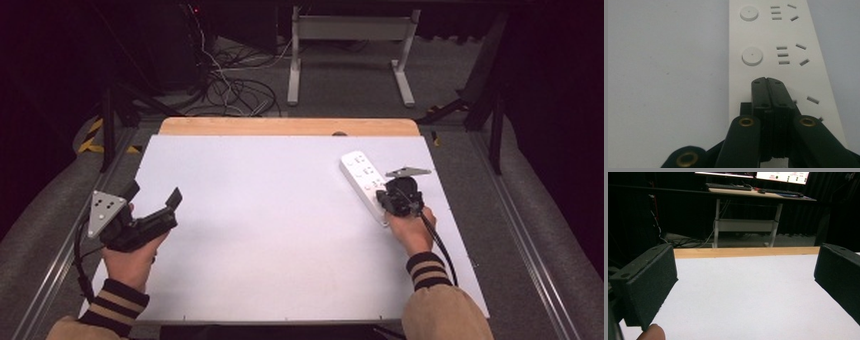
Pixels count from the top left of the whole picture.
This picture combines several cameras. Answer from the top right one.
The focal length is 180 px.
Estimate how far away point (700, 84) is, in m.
0.159
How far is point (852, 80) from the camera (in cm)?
16.2
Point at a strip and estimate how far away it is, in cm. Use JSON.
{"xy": [769, 28], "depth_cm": 15.0}
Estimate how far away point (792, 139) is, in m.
0.070
